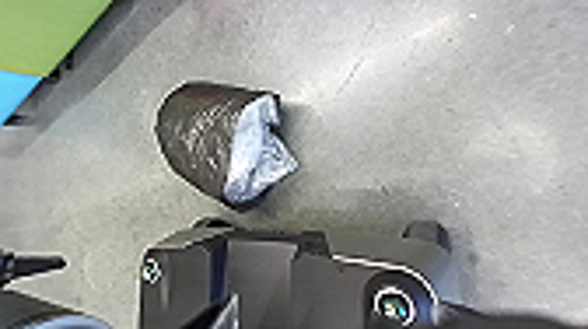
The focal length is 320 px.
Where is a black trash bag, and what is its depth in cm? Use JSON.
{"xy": [225, 152], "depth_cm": 72.3}
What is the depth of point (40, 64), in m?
1.253
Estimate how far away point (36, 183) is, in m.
1.641
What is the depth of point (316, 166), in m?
0.819
